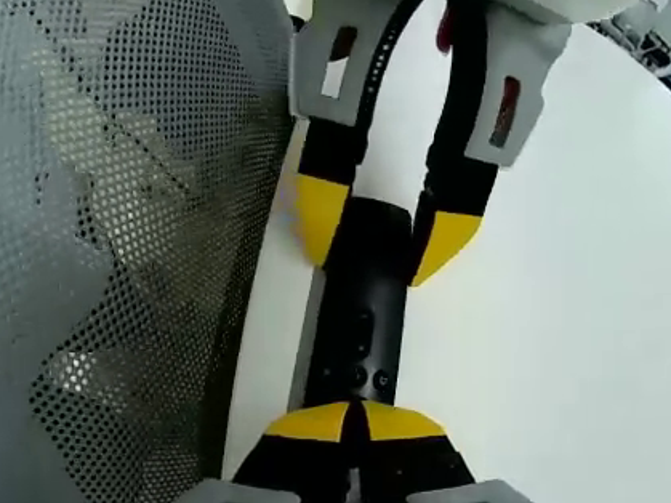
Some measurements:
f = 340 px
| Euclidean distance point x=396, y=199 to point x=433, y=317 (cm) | 7 |
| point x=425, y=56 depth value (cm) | 25 |
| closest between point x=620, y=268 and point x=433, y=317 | point x=433, y=317 |
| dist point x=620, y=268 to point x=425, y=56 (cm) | 24 |
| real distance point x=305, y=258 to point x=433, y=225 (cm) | 6 |
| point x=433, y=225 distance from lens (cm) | 13 |
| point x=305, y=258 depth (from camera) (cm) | 16 |
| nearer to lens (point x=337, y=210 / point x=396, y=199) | point x=337, y=210 |
